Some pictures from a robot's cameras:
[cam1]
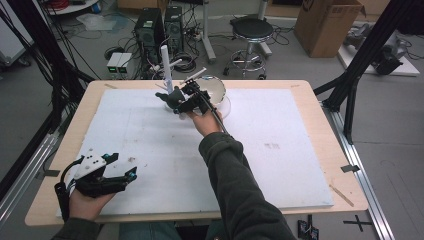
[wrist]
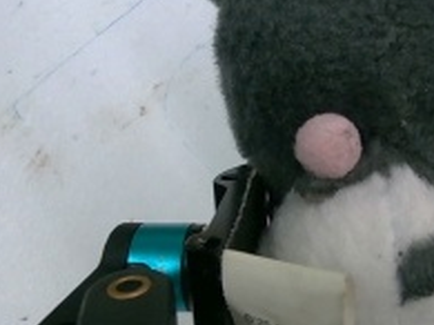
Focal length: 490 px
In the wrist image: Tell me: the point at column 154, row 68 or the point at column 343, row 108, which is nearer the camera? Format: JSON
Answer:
{"answer": "point at column 343, row 108"}
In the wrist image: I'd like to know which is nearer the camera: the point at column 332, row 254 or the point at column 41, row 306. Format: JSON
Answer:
{"answer": "point at column 332, row 254"}
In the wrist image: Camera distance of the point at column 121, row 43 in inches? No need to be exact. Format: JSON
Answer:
{"answer_in": 11}
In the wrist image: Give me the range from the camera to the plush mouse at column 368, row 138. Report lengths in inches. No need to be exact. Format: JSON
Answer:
{"answer_in": 3}
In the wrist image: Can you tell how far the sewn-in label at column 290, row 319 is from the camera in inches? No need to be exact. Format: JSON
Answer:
{"answer_in": 3}
